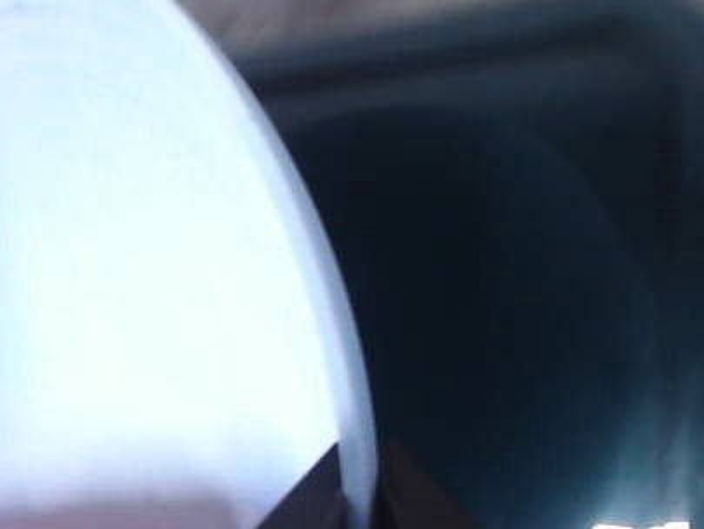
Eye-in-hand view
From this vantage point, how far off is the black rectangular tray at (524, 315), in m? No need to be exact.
0.18 metres.
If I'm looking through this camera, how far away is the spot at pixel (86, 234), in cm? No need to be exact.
17 centimetres.
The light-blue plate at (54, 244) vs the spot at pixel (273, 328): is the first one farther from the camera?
Yes.
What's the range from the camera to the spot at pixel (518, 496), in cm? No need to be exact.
18 centimetres.
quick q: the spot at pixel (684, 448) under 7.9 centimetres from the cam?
No.
